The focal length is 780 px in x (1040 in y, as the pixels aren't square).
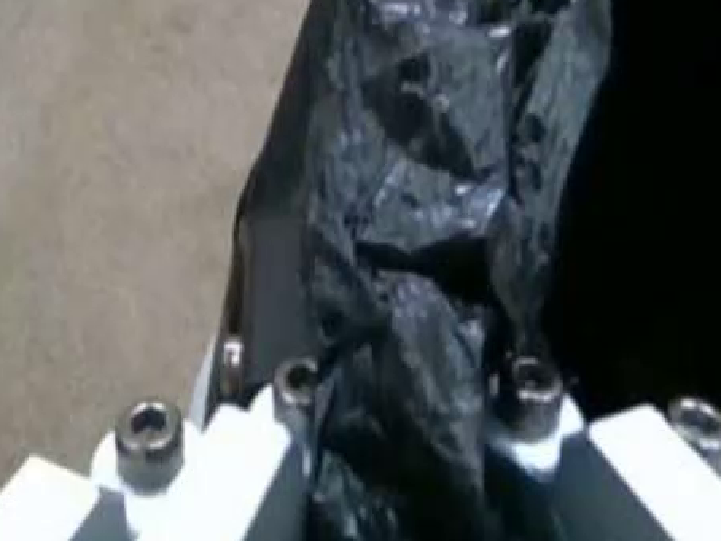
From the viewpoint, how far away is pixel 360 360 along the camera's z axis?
10.0 centimetres

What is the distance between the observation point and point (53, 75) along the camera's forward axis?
675 mm

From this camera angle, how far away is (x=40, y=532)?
0.078 metres

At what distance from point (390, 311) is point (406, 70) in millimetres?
27

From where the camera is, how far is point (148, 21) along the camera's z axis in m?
0.736

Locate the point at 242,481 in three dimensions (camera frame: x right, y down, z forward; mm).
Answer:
(-13, 17, 85)

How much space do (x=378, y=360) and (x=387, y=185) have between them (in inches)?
0.75

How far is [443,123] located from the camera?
0.357 feet

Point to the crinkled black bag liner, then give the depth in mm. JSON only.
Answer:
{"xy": [463, 108], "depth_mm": 109}

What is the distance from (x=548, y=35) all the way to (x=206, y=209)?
20.81 inches

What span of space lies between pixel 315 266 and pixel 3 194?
0.568m

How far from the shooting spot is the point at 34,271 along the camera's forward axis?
57.1 cm

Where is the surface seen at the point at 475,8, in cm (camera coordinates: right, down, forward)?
(1.7, -3.0, 11.7)

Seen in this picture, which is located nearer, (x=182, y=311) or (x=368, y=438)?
(x=368, y=438)

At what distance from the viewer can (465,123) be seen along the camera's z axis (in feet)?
0.357

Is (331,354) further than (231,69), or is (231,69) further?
(231,69)

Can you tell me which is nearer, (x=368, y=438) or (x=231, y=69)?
(x=368, y=438)

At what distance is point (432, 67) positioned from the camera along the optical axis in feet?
0.362
